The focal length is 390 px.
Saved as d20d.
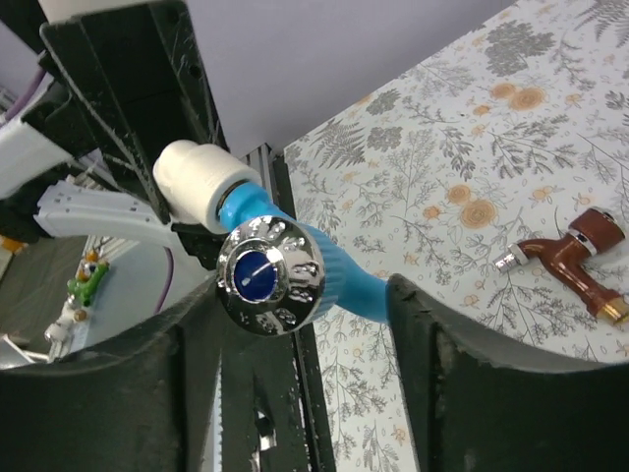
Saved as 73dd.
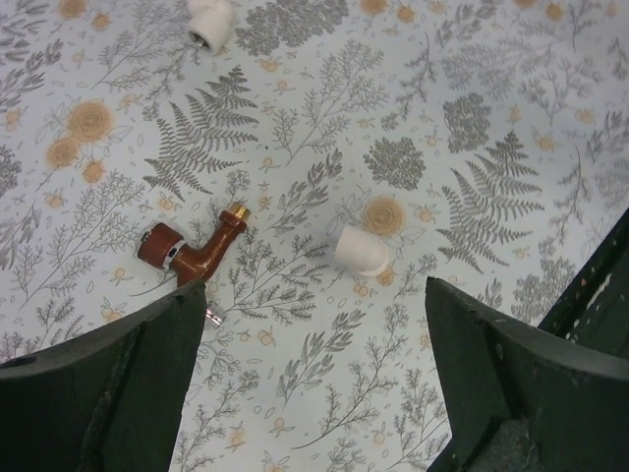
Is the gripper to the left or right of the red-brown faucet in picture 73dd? right
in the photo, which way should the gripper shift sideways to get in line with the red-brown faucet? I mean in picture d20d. right
